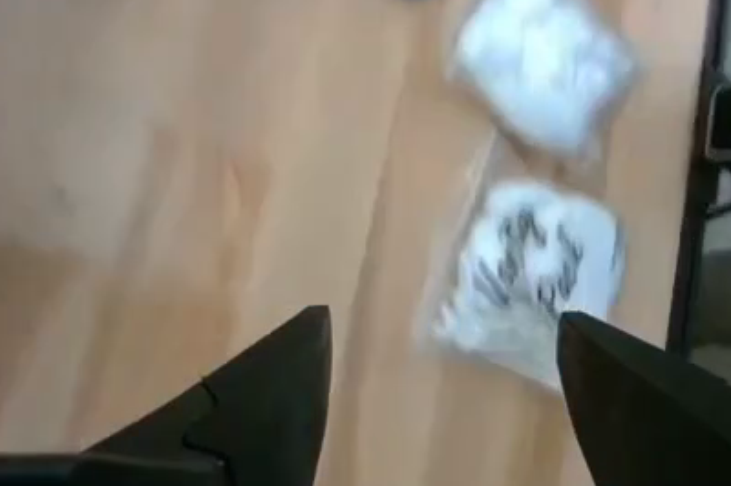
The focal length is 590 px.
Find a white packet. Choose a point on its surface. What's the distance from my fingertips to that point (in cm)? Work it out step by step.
Where the fingertips would meet: pixel (447, 333), depth ~ 11.0 cm
White packet: pixel (523, 269), depth ~ 25.0 cm
Forward = object depth - fingertip depth = 25.0 - 11.0 = 14.0 cm
Right of the fingertips ~ 4.5 cm
Down from the fingertips ~ -0.3 cm
Straight-line distance = sqrt(forward**2 + right**2 + down**2) = sqrt(14.0**2 + 4.5**2 + (-0.3)**2) = 14.7 cm
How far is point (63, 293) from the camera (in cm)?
18.2
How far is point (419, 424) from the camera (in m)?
0.243
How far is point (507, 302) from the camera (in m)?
0.251
